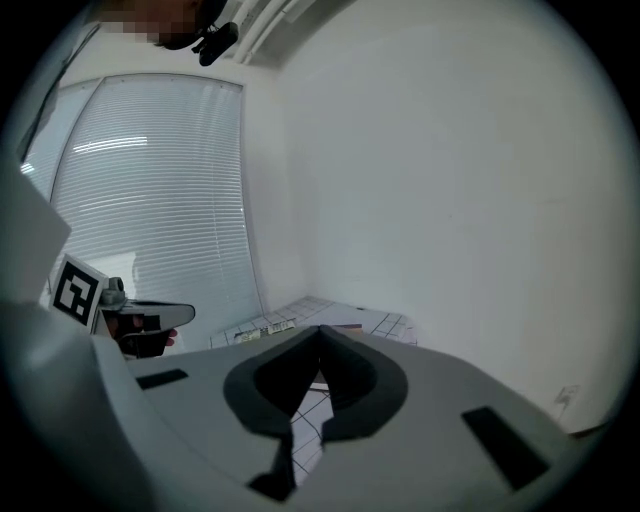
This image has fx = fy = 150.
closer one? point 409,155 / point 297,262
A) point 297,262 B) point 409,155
B
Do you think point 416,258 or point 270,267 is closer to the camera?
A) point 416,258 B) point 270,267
A
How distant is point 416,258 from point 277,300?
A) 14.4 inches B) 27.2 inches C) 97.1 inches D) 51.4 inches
B
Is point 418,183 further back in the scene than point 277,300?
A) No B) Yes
A
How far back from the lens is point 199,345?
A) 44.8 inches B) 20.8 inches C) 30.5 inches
B
